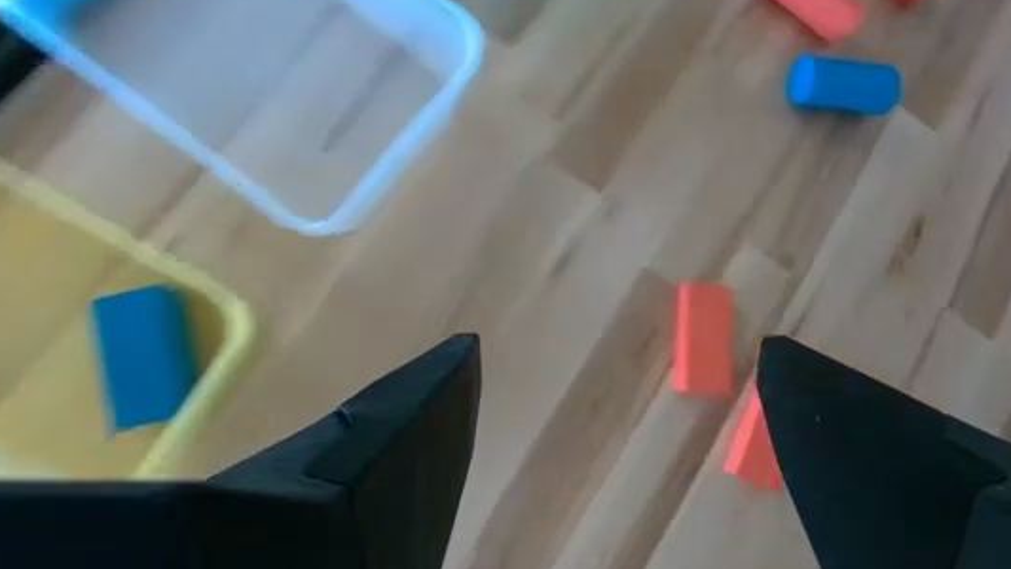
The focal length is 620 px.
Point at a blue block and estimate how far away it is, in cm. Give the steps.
Pixel: (145, 353)
Edge pixels: (136, 289), (161, 422)
Span in pixels = √((161 − 136)² + (422 − 289)²) = 135 px
Physical span ≈ 6.0 cm
Depth = focal length × physical span / span in pixels = 620 × 6.0 / 135 = 27.6 cm
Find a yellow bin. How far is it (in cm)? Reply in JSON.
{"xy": [78, 323], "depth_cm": 29.3}
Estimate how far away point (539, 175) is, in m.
0.350
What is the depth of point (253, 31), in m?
0.329
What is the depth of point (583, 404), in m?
0.335
